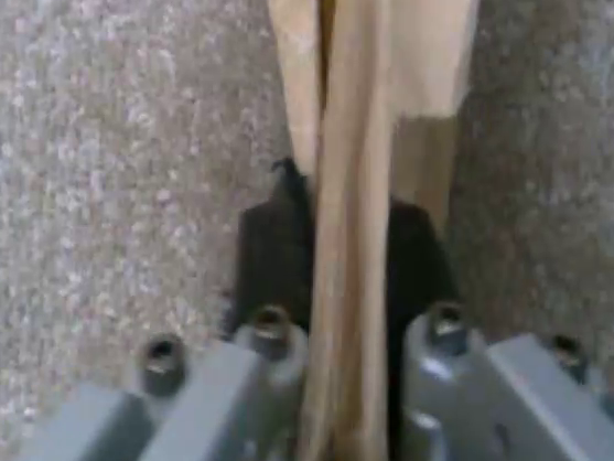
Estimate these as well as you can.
### Say whether the point at <222, 92> sits closer to the lens than the peel at pixel <351, 78> does.
no

